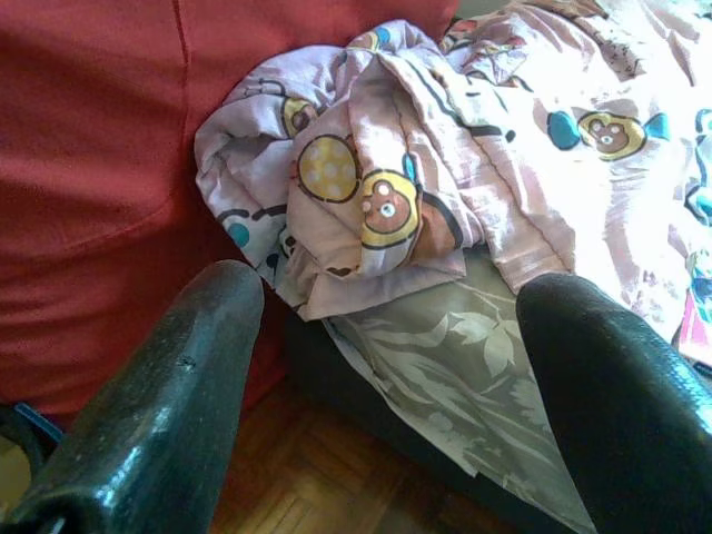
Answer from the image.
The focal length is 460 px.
How far away from the viewer does the surface at [550, 47] sit? Use centimetres. Answer in JSON. -> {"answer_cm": 78.2}
depth of the surface at [330, 108]
Use centimetres. Answer in JSON. -> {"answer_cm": 46.3}
need distance the surface at [313, 225] to the surface at [632, 117]
Use centimetres. Answer in JSON. -> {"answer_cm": 42.2}
How far off is the surface at [339, 481] from whoever took this picture? Use centimetres. Answer in JSON. -> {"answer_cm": 73.7}
the surface at [238, 114] further than 89 cm from cam
Answer in JSON. -> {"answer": false}
